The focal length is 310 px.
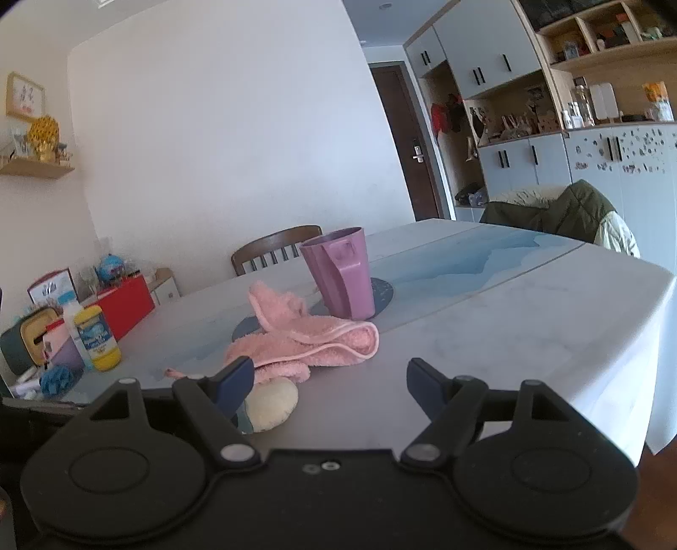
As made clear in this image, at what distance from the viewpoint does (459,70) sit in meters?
2.053

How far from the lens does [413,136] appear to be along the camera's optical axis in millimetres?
3050

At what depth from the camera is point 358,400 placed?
0.741 feet

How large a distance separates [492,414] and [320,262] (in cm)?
26.7

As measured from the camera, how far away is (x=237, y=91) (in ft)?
4.162

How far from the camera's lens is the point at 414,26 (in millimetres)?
2227

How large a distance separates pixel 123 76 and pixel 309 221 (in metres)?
1.349

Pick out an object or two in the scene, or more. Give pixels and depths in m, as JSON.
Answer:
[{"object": "cloth", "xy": [305, 339], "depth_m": 0.260}, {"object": "cup", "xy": [341, 275], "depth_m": 0.321}]

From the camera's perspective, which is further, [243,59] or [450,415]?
[243,59]

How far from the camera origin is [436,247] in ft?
1.857

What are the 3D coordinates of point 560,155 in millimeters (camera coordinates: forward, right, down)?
(1550, 1511, -898)

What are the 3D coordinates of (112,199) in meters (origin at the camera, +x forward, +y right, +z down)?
(1.258, -1.124, -0.460)

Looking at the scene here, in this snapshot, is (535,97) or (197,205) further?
(535,97)

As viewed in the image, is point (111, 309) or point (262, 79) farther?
point (262, 79)

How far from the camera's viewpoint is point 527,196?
0.716 metres

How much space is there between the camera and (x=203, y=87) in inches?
48.24

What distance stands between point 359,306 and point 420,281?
129 mm

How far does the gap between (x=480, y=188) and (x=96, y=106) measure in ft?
10.374
